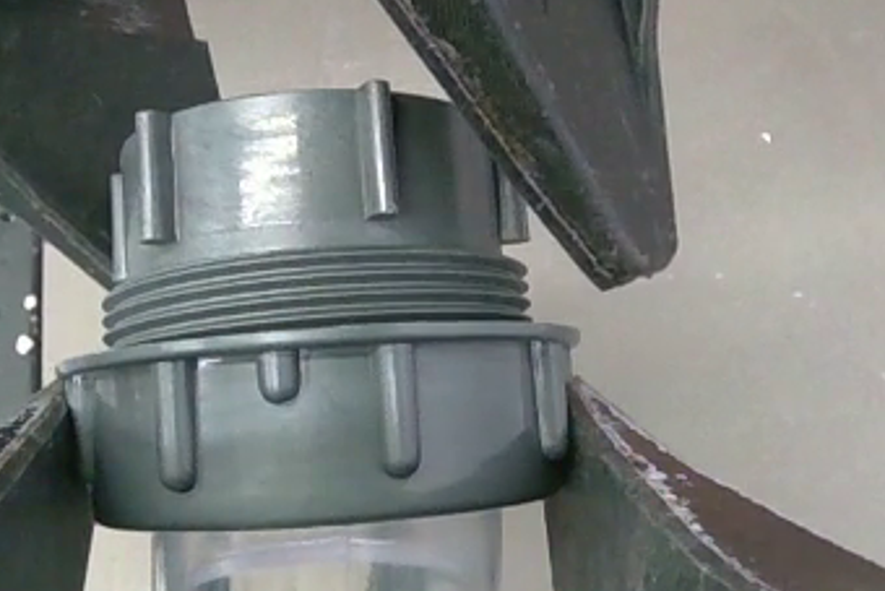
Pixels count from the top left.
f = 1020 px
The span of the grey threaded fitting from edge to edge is 5.0 centimeters.
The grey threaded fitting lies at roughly 10.8 centimeters from the camera.
